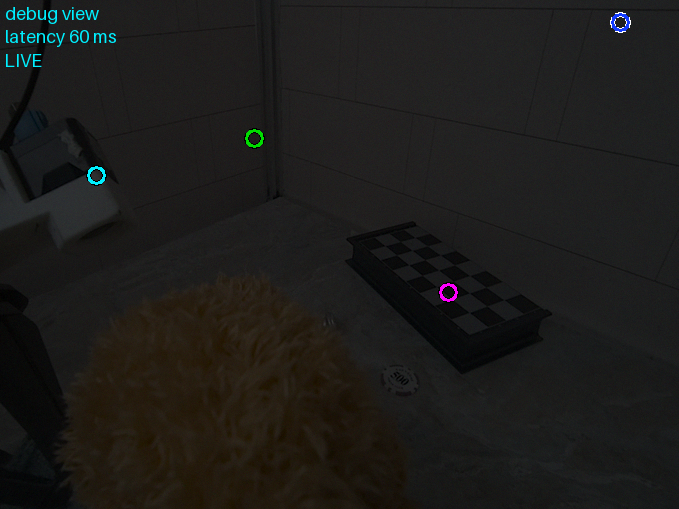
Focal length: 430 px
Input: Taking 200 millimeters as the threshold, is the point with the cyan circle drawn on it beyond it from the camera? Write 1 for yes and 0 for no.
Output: 0
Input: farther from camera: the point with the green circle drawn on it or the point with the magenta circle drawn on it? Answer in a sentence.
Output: The point with the green circle drawn on it is further away.
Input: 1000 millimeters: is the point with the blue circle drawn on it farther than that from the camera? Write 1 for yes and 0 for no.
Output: 0
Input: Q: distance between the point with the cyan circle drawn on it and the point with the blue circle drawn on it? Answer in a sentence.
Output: It comes to 531 millimeters.
